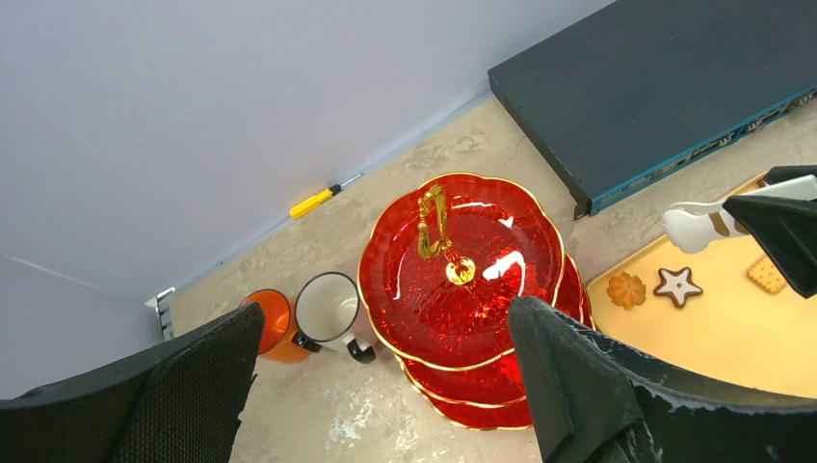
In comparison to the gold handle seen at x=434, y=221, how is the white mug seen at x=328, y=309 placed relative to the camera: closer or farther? Farther.
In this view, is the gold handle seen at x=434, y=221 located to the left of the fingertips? No.
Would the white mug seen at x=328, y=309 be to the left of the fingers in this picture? Yes.
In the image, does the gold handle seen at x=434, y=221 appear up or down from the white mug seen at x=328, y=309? Up.
